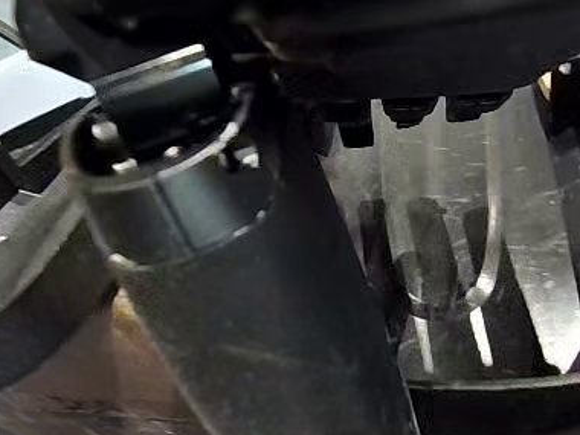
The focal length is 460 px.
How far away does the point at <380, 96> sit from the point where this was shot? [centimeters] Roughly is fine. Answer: 7 cm.
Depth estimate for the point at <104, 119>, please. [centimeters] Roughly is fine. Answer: 7 cm.
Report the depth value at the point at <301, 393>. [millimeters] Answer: 79 mm.
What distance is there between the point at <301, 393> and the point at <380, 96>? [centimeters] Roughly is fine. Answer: 5 cm.
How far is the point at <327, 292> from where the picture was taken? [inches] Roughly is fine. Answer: 3 in.
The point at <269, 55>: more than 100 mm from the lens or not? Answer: No.
